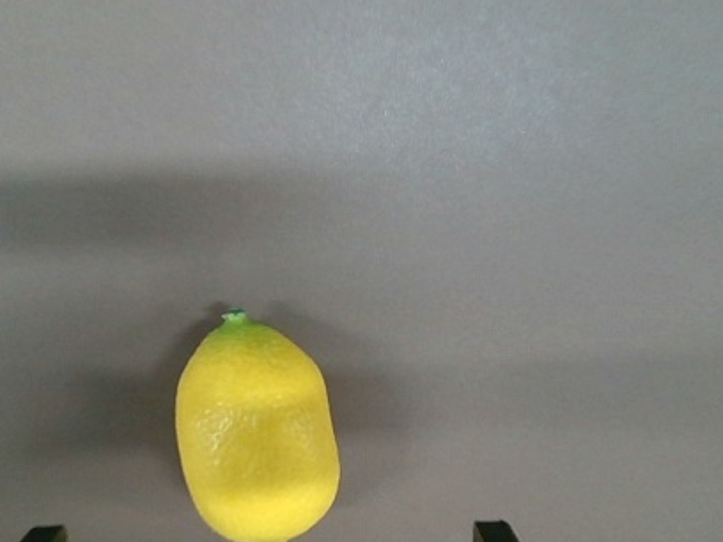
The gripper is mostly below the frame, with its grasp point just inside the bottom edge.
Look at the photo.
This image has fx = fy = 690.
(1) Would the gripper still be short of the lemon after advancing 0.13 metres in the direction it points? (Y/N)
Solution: N
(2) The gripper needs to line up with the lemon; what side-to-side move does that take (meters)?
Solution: left 0.010
